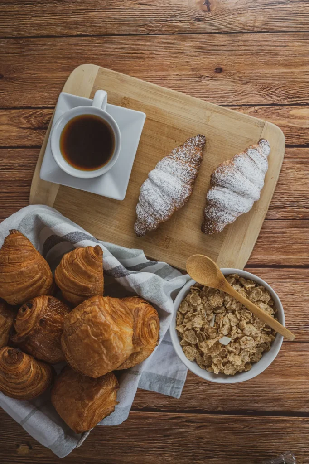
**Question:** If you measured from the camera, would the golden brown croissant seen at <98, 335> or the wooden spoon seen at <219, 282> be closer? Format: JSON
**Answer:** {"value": "golden brown croissant"}

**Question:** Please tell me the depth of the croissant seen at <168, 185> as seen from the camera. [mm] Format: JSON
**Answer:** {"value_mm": 657}

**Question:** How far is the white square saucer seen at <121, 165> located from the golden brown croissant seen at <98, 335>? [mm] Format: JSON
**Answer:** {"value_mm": 247}

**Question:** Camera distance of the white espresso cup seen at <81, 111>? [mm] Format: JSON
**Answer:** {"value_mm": 641}

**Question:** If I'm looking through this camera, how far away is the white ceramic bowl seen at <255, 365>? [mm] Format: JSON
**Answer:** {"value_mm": 653}

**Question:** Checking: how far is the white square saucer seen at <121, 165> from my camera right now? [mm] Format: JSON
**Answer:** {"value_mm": 675}

